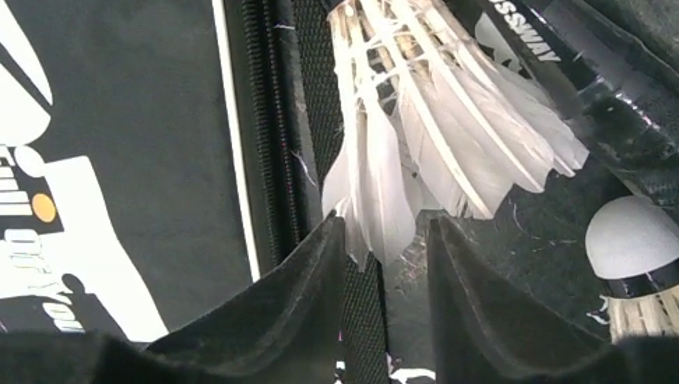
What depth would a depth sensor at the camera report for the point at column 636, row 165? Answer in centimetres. 13.2
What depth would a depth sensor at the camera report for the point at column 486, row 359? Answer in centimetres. 6.6
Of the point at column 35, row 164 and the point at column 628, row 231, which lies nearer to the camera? point at column 628, row 231
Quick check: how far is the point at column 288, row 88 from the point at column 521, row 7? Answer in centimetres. 8.6
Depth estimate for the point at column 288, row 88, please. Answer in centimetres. 19.1
